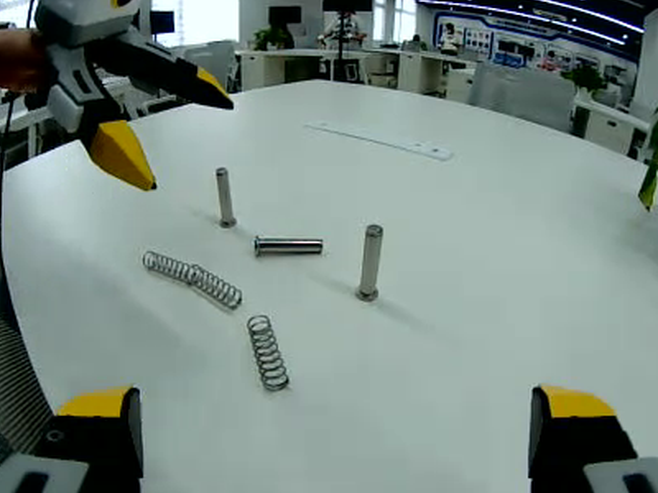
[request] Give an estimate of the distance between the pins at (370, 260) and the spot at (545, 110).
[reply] 1316 mm
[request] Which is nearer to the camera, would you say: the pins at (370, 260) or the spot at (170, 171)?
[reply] The pins at (370, 260)
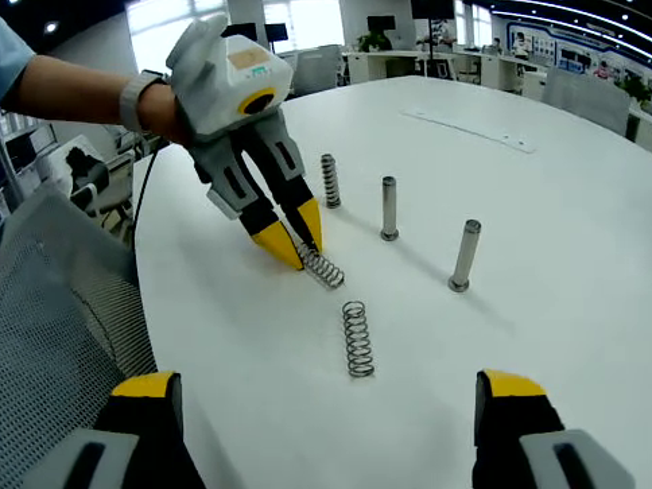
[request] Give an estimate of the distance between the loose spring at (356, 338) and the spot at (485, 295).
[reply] 107 mm
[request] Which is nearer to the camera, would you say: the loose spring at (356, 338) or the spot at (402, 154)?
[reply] The loose spring at (356, 338)
